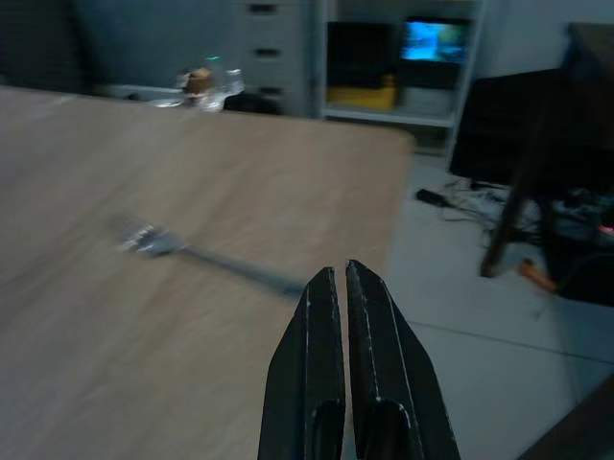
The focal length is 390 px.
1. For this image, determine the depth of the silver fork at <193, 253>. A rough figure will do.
28 cm
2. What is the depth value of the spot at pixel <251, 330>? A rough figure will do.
23 cm
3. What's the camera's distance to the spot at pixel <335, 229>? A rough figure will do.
29 cm
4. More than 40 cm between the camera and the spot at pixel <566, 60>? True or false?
true
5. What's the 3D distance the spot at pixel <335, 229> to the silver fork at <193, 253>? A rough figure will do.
10 cm
